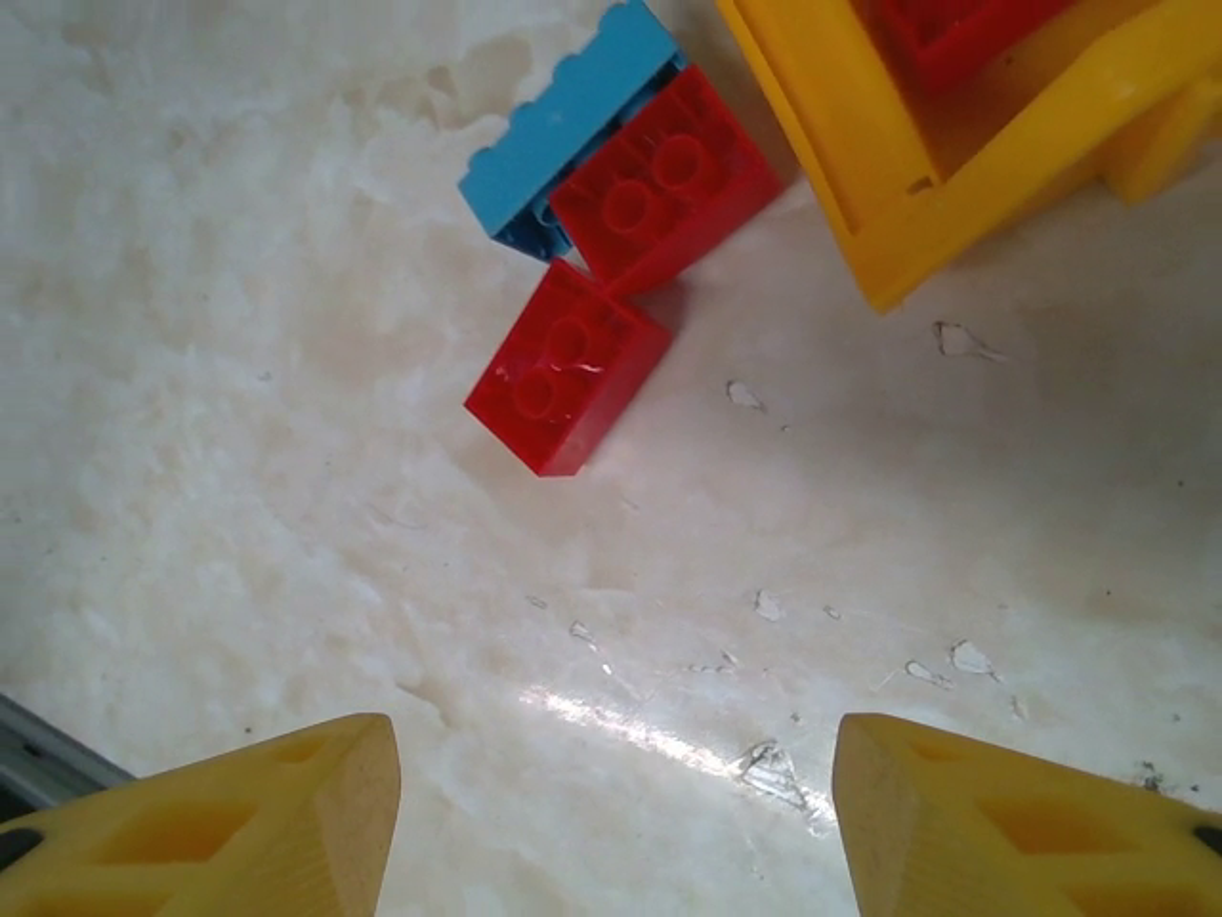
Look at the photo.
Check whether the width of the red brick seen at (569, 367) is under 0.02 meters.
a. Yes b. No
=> b
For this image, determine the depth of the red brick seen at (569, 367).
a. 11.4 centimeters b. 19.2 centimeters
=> b
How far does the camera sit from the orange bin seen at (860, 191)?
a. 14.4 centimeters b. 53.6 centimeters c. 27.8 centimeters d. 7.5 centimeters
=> a
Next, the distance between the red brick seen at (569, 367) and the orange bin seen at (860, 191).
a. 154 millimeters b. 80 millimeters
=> b
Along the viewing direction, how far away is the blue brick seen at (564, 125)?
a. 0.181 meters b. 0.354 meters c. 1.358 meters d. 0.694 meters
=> a
